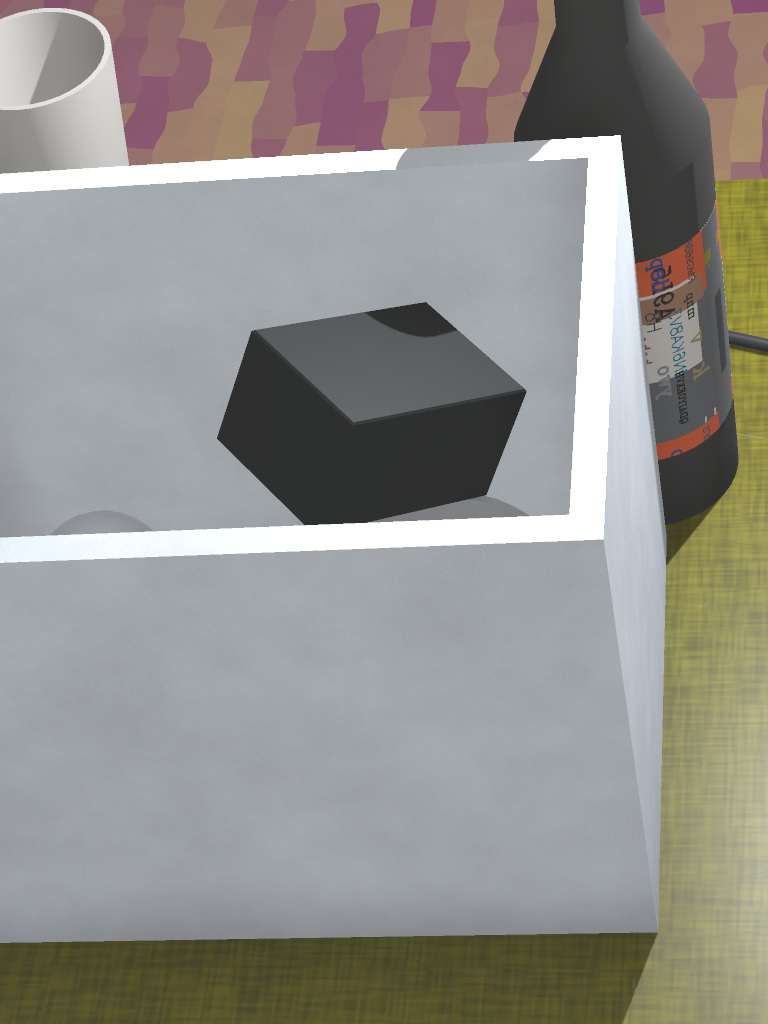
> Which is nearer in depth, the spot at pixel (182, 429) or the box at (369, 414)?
the box at (369, 414)
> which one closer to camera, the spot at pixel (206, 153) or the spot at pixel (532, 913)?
the spot at pixel (532, 913)
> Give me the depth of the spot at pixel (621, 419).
1005mm
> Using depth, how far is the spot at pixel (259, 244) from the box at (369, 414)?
124mm
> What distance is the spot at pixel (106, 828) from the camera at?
1056mm
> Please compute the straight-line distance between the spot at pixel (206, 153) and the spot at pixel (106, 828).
1791mm
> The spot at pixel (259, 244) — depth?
1091mm
